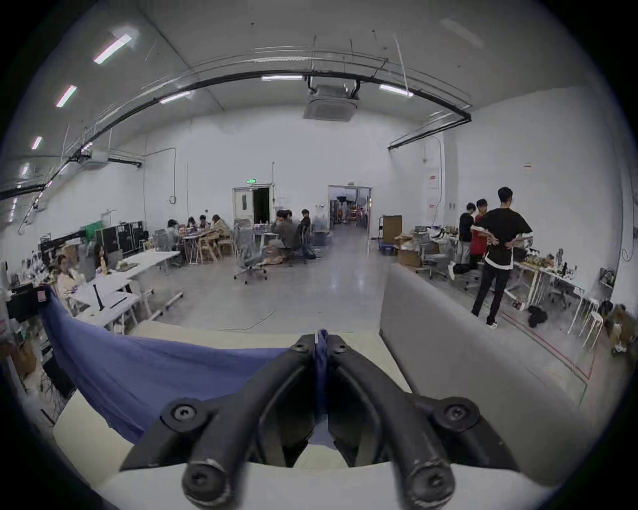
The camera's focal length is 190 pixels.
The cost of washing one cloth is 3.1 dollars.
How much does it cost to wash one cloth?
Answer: Washing one cloth costs 3.1 dollars.
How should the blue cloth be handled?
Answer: Grip it gently but firmly by an edge and lift it slowly so it doesn't snag or slip.
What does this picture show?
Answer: It shows a wide view of a large white-walled workspace where people sit at tables or stand near a cluttered bench, with a black gripper holding blue fabric in the foreground.
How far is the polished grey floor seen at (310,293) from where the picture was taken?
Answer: 2.93m.
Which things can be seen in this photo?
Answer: There are people, tables, chairs, boxes, ceiling lights, a blue cloth and a black gripper.
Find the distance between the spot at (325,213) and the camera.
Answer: 6.72m.
